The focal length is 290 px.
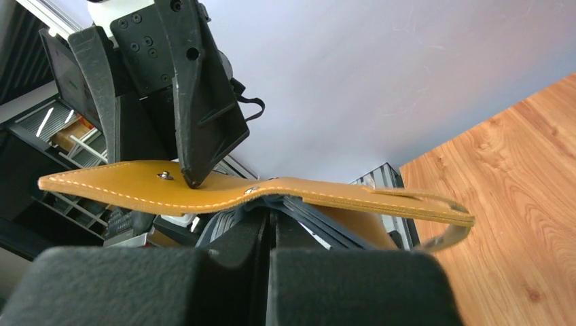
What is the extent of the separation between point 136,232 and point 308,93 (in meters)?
0.45

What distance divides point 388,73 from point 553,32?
277 millimetres

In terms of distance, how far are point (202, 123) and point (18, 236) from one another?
4.44 m

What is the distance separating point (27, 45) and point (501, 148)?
14.521 feet

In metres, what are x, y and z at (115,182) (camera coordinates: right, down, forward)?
(-0.073, 0.009, 0.124)

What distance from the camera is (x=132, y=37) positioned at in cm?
18.7

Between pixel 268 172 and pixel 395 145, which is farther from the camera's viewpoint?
pixel 268 172

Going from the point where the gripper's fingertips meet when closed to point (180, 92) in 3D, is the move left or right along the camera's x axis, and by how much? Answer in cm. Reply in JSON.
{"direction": "left", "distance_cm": 5.2}

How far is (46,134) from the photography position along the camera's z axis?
12.298 feet

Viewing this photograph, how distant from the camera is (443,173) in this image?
1.876ft

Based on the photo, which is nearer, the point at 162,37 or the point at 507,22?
the point at 162,37

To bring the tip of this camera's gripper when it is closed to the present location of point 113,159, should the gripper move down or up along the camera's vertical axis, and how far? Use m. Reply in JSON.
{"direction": "up", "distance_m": 0.021}

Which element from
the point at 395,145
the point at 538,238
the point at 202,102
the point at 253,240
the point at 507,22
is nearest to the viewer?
the point at 253,240

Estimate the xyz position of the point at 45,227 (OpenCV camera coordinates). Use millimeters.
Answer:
(-3136, 869, 3777)

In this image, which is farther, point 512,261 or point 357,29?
point 357,29

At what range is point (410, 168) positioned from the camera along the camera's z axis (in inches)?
25.47

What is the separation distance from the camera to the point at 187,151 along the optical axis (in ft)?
0.48

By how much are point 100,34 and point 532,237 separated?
1.731 ft

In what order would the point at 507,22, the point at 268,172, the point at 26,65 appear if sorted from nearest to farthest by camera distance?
the point at 507,22
the point at 268,172
the point at 26,65

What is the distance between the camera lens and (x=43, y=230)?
12.278ft

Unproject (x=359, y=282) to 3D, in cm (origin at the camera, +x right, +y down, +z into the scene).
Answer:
(0.8, 1.3, 3.2)

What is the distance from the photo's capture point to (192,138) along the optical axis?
5.98 inches

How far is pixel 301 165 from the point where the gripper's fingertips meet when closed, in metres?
0.61

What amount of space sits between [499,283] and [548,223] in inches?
4.15

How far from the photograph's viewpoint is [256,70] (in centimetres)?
62.2

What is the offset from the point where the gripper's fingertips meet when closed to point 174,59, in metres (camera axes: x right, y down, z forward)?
(-0.058, -0.078, 0.018)

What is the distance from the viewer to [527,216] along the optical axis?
412mm
